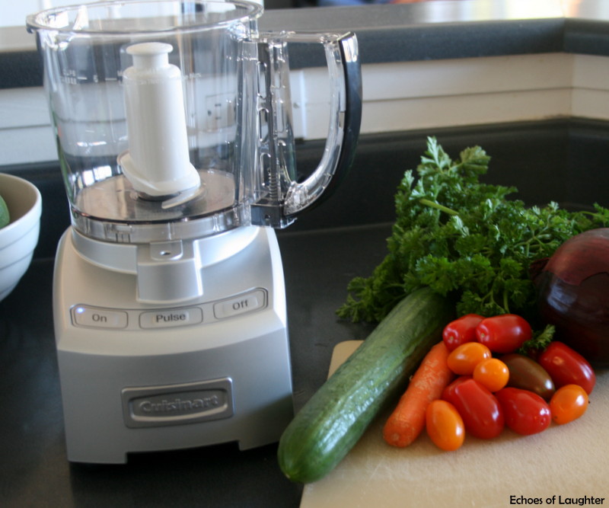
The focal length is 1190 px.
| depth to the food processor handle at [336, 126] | 91.6 cm |
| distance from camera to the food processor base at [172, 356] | 86.6 cm |
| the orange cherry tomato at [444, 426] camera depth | 89.6 cm |
